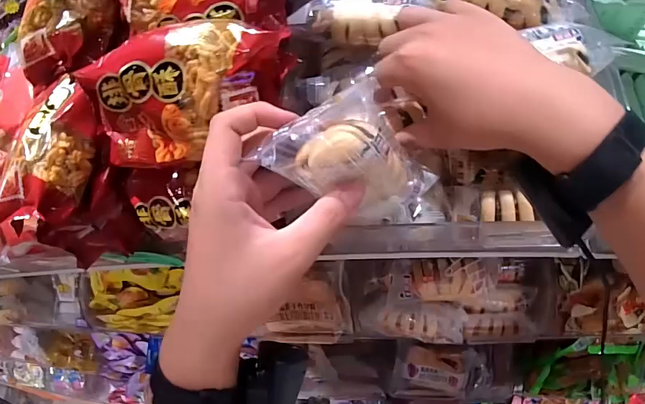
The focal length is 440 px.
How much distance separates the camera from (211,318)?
232 mm

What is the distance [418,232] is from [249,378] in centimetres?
19.4

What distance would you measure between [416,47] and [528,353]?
2.014 feet

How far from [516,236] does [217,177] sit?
227mm

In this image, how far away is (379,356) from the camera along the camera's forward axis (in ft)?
2.716

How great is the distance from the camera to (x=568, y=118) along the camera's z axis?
206 millimetres

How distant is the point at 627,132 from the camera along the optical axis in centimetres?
19.0

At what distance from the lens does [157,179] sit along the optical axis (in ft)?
1.060

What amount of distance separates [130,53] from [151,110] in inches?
1.73

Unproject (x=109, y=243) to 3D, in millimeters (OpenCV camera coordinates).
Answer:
(-192, 29, 363)

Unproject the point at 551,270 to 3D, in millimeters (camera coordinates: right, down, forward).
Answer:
(276, 73, 476)

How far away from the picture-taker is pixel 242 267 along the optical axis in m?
0.229

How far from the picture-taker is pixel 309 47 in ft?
1.315

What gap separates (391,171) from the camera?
10.92 inches

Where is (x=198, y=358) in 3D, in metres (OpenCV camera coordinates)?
(-0.073, 0.088, 0.237)

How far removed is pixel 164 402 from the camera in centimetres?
23.9
